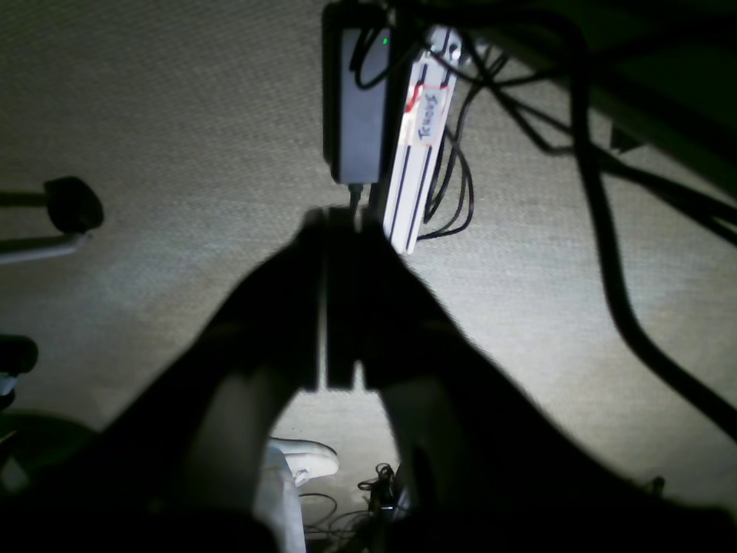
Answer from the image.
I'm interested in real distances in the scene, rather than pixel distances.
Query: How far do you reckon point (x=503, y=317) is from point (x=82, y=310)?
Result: About 856 millimeters
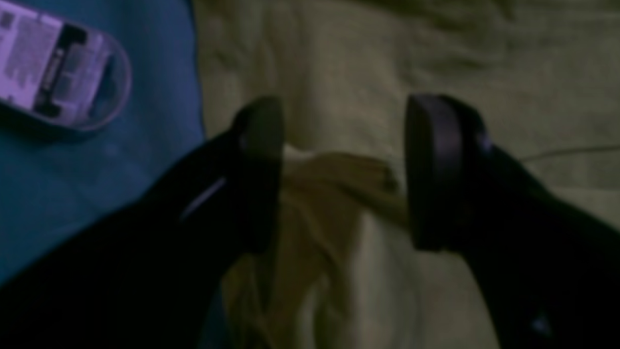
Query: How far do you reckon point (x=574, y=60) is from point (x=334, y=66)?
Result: About 104 millimeters
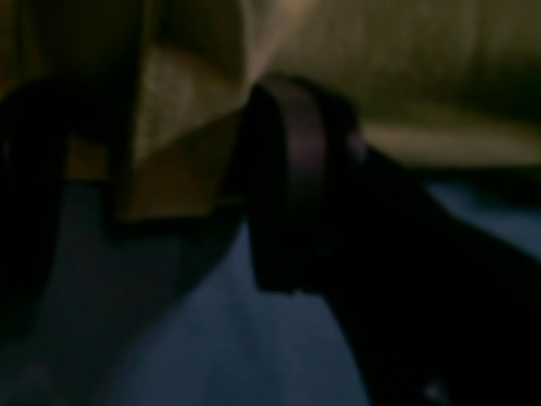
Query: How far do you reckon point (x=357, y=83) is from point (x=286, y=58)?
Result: About 17 millimeters
